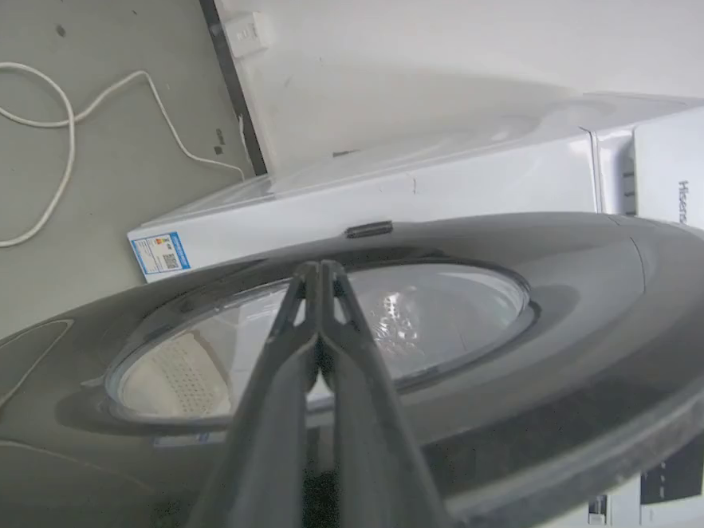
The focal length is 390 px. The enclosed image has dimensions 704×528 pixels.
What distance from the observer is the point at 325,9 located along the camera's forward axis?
972mm

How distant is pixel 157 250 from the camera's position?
0.66 meters

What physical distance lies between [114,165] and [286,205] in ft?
1.20

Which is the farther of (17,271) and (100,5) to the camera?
(100,5)

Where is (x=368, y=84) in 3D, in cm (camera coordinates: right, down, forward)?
(4.3, -47.0, 100.2)

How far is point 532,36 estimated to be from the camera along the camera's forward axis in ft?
2.86

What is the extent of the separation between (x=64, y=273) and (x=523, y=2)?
1066 mm

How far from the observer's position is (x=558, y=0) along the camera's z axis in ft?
2.75

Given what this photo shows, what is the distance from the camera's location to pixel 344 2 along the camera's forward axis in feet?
3.13

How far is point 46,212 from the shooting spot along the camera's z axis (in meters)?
0.55

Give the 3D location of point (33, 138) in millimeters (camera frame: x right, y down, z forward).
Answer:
(-488, -192, 545)

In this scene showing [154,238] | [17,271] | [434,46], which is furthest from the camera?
[434,46]

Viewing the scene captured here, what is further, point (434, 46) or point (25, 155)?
point (434, 46)

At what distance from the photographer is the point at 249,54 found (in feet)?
3.50

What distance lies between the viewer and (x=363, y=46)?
0.98 meters

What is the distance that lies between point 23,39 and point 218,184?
465 millimetres

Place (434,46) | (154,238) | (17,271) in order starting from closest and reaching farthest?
1. (17,271)
2. (154,238)
3. (434,46)

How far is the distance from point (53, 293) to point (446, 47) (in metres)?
0.96

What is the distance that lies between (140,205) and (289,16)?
0.67 metres

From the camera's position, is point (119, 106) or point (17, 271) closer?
point (17, 271)

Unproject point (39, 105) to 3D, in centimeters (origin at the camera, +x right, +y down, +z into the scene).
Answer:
(-49.1, -24.9, 55.6)

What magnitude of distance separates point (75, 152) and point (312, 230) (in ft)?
1.41

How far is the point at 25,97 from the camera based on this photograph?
1.765ft
